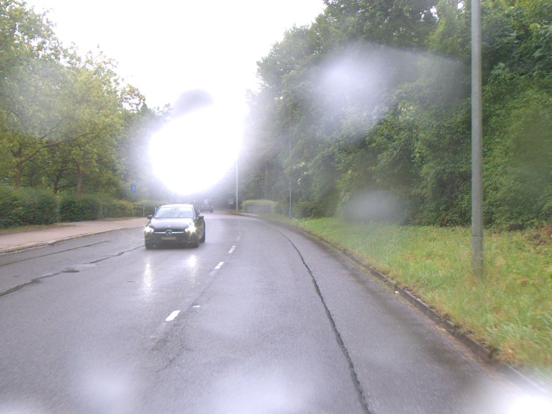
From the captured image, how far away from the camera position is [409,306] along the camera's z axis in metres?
9.46

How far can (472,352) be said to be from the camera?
658 centimetres

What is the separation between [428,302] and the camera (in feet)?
29.8

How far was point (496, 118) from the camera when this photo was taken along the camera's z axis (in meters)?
19.2

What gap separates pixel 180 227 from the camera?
2151cm

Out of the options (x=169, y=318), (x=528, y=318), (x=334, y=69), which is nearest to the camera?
(x=528, y=318)

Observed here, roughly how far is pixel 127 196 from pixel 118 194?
124cm

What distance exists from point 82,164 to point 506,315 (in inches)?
1788

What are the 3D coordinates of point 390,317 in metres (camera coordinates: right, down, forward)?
(1.54, 1.40, 8.31)

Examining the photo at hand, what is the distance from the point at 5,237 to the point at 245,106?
3184 centimetres

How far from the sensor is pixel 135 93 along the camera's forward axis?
159 ft

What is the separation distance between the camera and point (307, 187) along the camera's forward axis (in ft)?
149

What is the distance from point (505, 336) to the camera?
6024 mm

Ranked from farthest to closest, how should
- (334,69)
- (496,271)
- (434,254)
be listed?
(334,69)
(434,254)
(496,271)

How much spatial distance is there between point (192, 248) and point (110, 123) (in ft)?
67.0

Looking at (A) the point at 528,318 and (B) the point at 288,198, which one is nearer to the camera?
(A) the point at 528,318

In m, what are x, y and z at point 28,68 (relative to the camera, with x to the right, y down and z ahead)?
(-10.42, -5.56, 26.58)

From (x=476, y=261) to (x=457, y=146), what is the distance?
471 inches

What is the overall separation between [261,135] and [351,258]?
41.4 m

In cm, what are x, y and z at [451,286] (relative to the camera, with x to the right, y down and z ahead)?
(255, 110, 901)

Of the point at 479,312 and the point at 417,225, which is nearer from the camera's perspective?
the point at 479,312

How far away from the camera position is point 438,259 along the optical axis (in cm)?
1243

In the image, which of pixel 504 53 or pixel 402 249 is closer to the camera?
pixel 402 249
